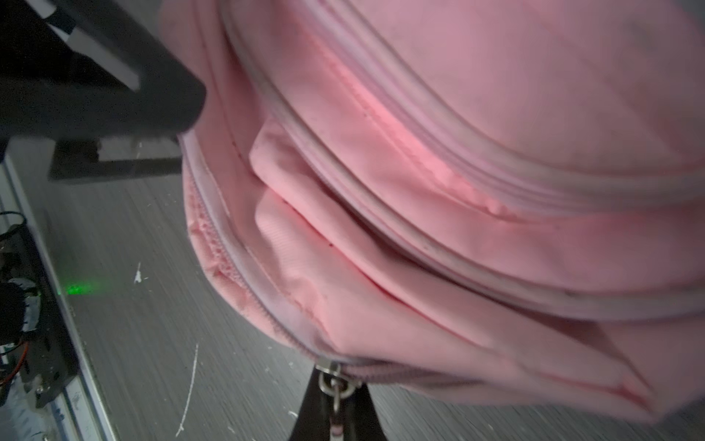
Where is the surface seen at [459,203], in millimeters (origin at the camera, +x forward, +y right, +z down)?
(74, 37, -5)

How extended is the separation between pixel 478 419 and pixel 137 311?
1.017 feet

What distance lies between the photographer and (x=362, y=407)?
6.8 cm

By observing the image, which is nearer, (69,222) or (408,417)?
(408,417)

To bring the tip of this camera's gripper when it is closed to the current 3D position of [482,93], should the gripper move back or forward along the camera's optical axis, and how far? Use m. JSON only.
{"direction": "back", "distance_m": 0.029}

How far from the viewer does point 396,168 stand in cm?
7.8

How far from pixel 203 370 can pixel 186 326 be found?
0.041 metres

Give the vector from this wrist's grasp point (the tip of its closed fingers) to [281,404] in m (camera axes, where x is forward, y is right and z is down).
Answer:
(0.103, -0.044, 0.085)

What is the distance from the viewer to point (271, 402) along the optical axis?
200 mm

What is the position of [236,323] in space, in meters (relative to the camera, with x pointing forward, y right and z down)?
(0.216, -0.089, 0.083)

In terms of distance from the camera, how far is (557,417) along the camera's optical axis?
0.146m

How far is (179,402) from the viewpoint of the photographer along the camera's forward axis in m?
0.226

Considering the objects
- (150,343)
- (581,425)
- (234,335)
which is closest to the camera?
(581,425)

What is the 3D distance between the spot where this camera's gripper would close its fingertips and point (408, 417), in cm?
11.7

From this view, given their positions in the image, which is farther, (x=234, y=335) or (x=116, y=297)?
(x=116, y=297)

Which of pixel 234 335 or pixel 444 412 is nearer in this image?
pixel 444 412

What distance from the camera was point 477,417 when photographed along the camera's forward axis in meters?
0.158

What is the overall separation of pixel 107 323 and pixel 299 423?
1.017ft

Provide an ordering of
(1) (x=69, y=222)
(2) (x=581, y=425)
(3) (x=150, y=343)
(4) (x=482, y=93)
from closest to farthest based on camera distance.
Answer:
(4) (x=482, y=93) < (2) (x=581, y=425) < (3) (x=150, y=343) < (1) (x=69, y=222)

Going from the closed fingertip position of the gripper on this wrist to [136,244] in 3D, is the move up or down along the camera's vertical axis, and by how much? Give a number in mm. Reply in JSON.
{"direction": "up", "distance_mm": 29}

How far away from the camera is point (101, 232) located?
0.276 meters

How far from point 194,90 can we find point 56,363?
0.367 meters

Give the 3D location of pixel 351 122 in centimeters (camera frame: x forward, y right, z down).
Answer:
(8.2, 0.4, -3.1)

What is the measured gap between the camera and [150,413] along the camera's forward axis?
0.235 metres

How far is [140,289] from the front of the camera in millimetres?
252

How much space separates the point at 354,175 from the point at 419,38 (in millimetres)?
40

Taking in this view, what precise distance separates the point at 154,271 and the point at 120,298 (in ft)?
0.177
